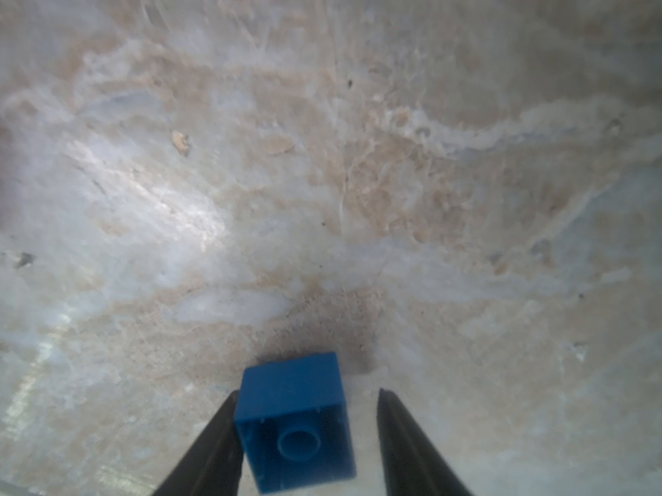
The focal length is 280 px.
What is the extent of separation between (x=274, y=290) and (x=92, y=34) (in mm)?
77

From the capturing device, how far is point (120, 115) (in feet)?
0.225

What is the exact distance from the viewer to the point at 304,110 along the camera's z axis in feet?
0.241

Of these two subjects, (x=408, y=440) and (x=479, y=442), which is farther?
(x=479, y=442)

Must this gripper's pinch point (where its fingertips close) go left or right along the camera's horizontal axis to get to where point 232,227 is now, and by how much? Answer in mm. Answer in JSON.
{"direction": "left", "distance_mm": 22}

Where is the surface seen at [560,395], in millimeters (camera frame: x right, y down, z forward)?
(92, 56, 119)

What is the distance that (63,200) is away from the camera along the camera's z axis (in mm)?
74

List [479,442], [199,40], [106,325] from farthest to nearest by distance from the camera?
1. [479,442]
2. [106,325]
3. [199,40]

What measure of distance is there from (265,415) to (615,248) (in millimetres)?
122

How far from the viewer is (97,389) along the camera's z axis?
0.312 ft

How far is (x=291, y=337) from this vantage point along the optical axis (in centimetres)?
9.6

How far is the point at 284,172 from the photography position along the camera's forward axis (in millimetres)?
78

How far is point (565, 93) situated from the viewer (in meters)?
0.080

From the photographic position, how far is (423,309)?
0.098 metres

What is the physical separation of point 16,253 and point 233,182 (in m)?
0.068

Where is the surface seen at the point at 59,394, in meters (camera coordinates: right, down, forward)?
(-0.098, 0.050, 0.094)

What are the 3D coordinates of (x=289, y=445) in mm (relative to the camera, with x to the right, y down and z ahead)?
(-13, 56, 84)

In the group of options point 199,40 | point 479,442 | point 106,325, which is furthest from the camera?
point 479,442

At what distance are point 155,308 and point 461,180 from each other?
0.336ft

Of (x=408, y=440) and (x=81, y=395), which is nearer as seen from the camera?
(x=408, y=440)

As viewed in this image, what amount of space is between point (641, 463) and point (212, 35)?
0.233 meters

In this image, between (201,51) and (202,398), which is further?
(202,398)

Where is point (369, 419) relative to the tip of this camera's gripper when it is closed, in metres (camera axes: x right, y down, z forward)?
(0.023, 0.014, 0.019)

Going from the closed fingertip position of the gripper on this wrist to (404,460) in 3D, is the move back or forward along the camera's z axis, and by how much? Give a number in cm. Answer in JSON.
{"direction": "back", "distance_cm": 2.3}

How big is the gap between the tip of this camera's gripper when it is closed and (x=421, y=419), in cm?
5.1

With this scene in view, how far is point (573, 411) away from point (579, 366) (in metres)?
0.023

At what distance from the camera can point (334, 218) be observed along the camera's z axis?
0.276ft
